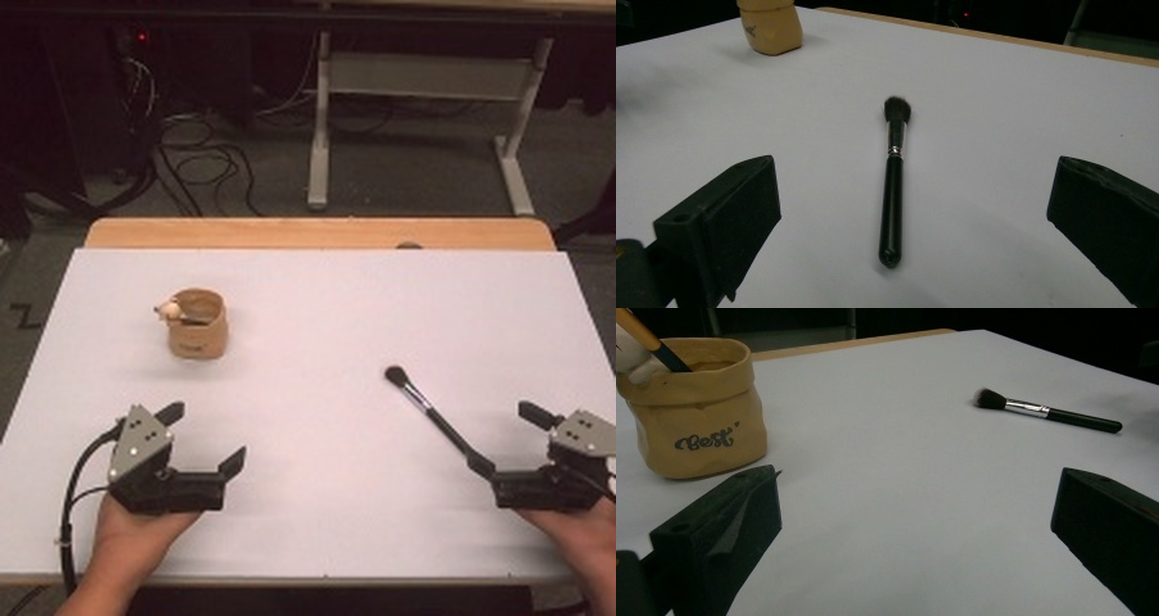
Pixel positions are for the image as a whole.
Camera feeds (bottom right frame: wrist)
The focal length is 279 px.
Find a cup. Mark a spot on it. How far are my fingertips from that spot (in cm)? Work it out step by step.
Where the fingertips would meet: pixel (911, 480), depth ~ 11.4 cm
Cup: pixel (696, 417), depth ~ 17.2 cm
Ahead = object depth - fingertip depth = 17.2 - 11.4 = 5.8 cm
Right of the fingertips ~ -12.9 cm
Down from the fingertips ~ -3.5 cm
Total distance = sqrt(ahead**2 + right**2 + down**2) = sqrt(5.8**2 + (-12.9)**2 + (-3.5)**2) = 14.6 cm
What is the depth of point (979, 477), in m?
0.23
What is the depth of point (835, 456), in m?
0.23
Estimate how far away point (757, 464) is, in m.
0.22
